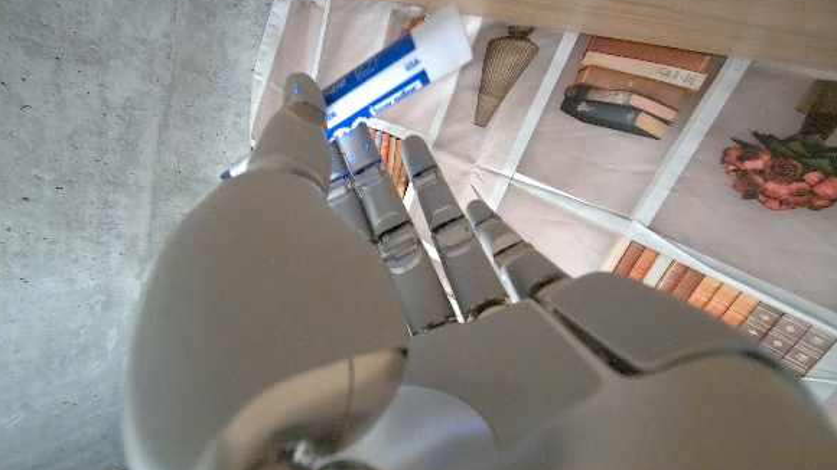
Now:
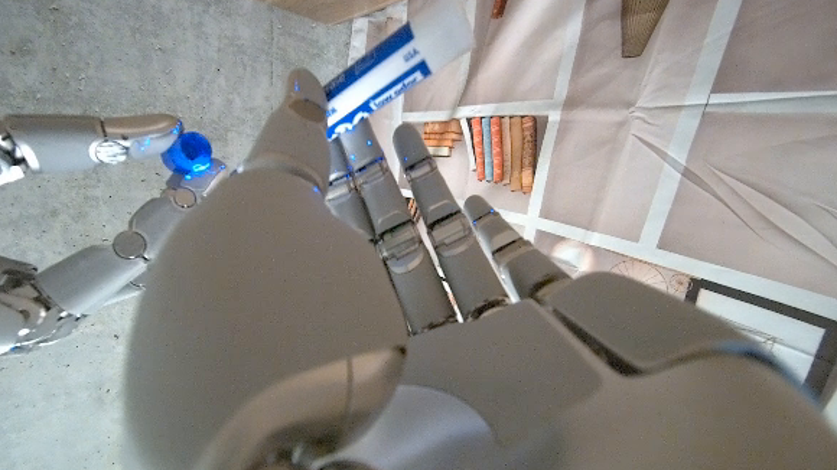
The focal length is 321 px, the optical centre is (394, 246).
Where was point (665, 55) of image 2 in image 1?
[497, 133]
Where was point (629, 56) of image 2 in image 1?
[478, 125]
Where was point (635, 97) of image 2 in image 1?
[476, 157]
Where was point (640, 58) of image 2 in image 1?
[483, 129]
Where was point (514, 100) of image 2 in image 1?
[402, 125]
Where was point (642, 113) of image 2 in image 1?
[478, 170]
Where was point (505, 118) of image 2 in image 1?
[393, 138]
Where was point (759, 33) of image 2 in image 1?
[544, 142]
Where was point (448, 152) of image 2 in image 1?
hidden
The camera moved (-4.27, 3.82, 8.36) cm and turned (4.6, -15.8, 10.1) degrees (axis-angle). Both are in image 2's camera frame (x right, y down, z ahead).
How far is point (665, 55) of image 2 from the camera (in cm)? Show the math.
In image 1: (497, 133)
Lens distortion: small, but non-square pixels can throw off triangulation
Estimated depth ≈ 35.4 cm
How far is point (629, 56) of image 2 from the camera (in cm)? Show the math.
In image 1: (478, 125)
Lens distortion: small, but non-square pixels can throw off triangulation
Estimated depth ≈ 38.0 cm
